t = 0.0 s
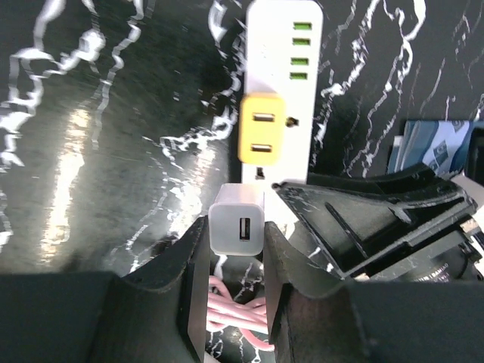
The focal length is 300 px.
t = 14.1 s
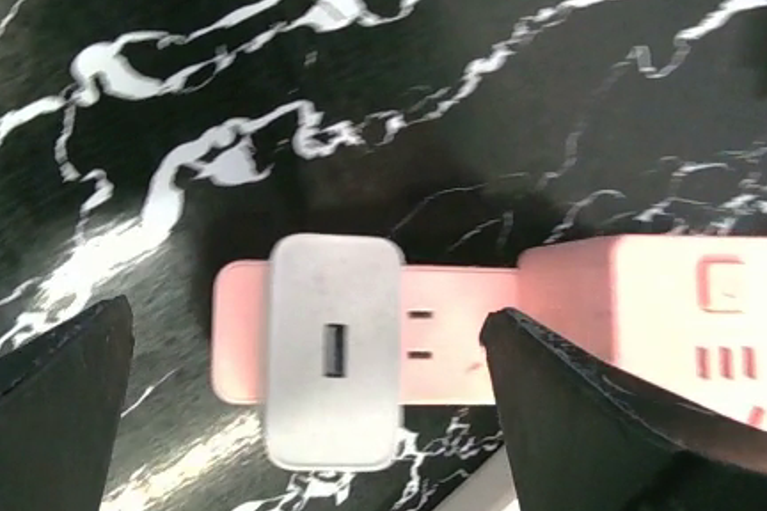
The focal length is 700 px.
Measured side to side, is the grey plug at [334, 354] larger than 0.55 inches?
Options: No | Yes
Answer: Yes
